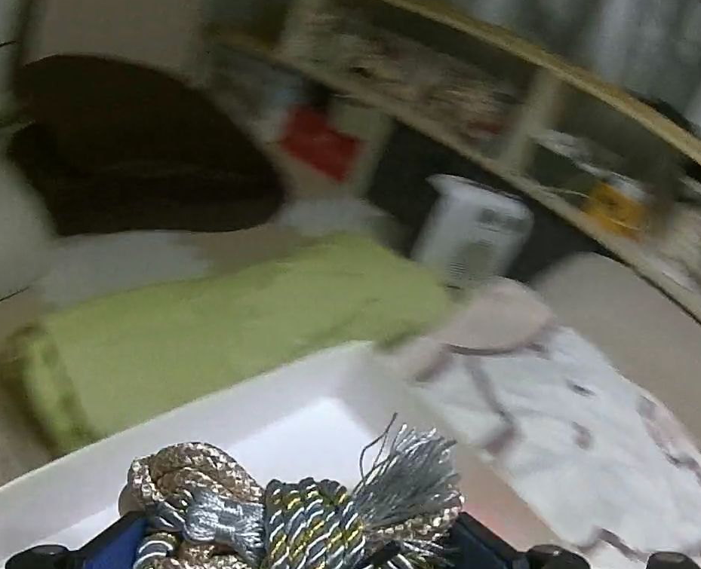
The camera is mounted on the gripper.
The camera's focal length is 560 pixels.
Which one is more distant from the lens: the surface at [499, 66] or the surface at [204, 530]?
The surface at [499, 66].
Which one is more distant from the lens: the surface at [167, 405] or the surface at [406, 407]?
The surface at [167, 405].
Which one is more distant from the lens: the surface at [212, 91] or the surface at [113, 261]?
The surface at [212, 91].
